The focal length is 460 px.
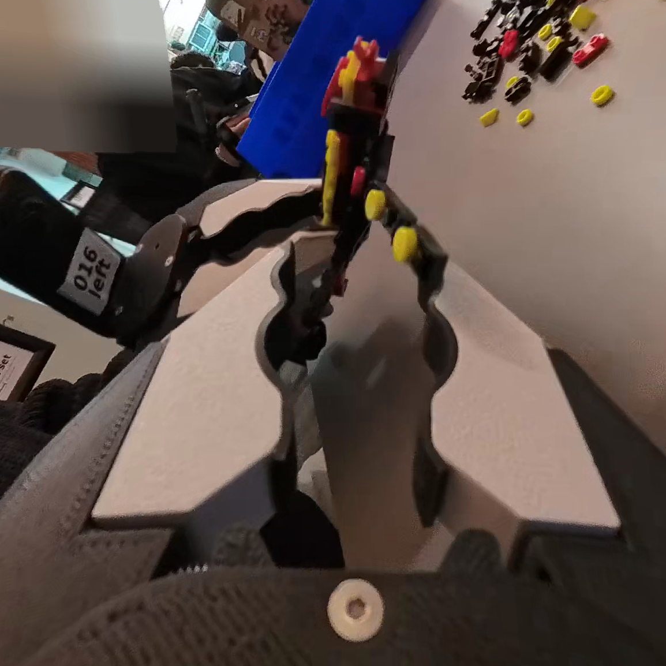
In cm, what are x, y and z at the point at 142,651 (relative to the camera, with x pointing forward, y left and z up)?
(5.1, 1.9, -3.1)

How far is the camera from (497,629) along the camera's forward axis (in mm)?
51

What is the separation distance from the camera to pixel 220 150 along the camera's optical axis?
1120 millimetres

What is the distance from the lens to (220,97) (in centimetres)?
123.0

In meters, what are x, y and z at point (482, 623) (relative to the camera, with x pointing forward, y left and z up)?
(0.051, -0.016, -0.030)

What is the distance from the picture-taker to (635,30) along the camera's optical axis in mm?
176

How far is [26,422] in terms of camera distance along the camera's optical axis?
379 millimetres

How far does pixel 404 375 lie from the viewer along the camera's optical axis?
23.5 cm

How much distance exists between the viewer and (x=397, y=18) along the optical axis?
19.09 inches

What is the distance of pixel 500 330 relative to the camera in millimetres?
95

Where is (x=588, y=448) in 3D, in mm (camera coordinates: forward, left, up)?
(72, -40, -17)

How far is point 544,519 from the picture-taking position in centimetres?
6.4
